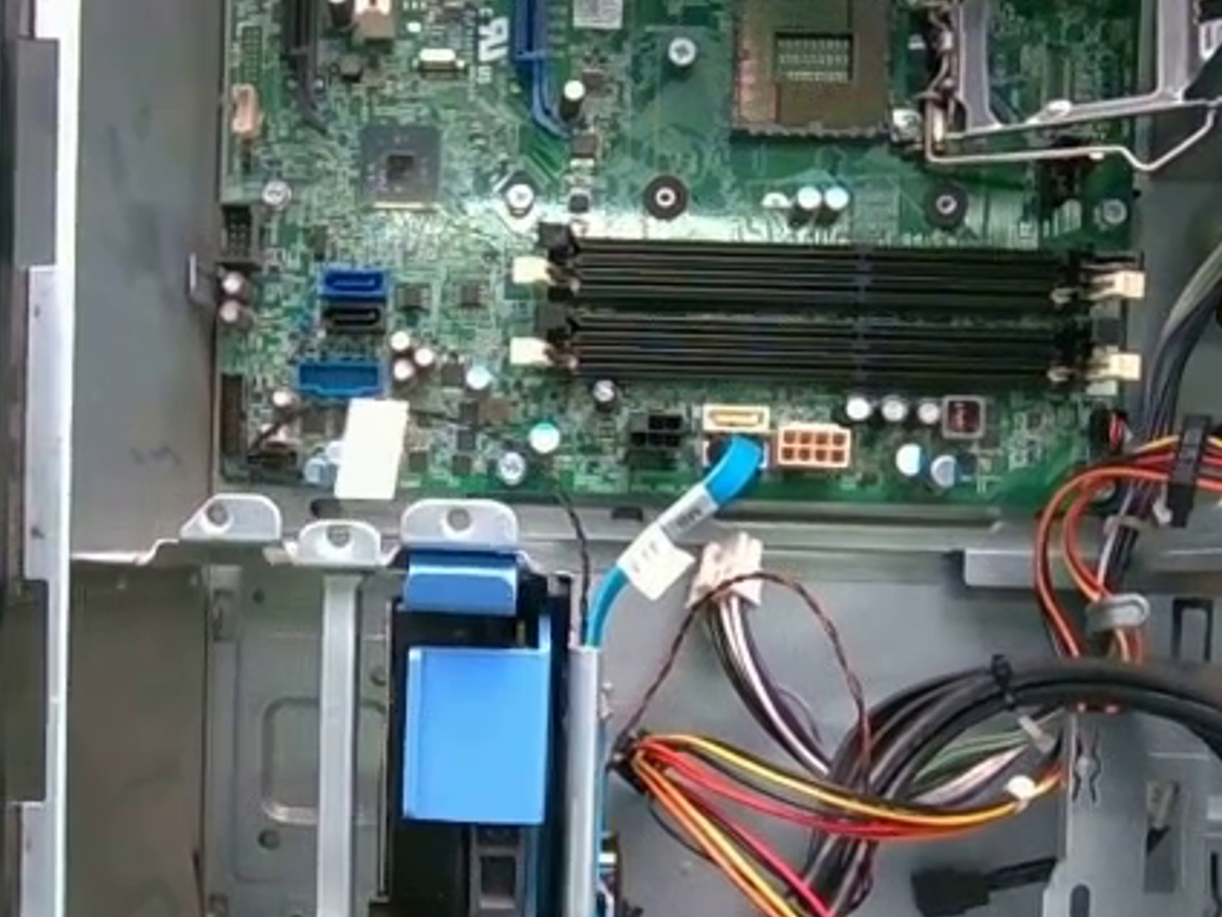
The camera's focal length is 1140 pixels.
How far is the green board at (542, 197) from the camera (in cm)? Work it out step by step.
Real size ≈ 24.2 cm
Edge pixels: (226, 197), (1128, 197)
Apparent size = 1128 - 226 = 902 px
Distance = focal length × real size / apparent size = 1140 × 24.2 / 902 = 30.6 cm
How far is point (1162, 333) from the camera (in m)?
0.300
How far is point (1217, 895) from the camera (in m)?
0.311
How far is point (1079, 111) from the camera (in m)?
0.284
